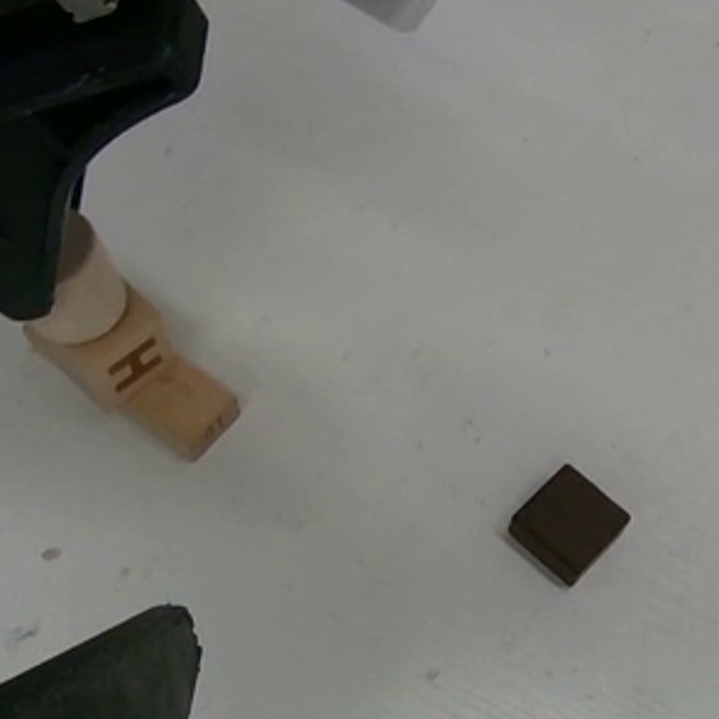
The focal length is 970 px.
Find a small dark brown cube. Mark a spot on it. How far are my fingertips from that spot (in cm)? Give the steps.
Where the fingertips would meet: pixel (472, 621), depth: about 14.9 cm
Small dark brown cube: pixel (568, 524), depth: about 32.4 cm
Ahead = object depth - fingertip depth = 32.4 - 14.9 = 17.5 cm
Right of the fingertips: about 2.6 cm
Down from the fingertips: about -1.0 cm
Distance = sqrt(ahead^2 + right^2 + down^2) = sqrt(17.5^2 + 2.6^2 + (-1.0)^2) = 17.7 cm
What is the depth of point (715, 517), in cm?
34.8
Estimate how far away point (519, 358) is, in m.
0.366
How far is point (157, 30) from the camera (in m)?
0.181
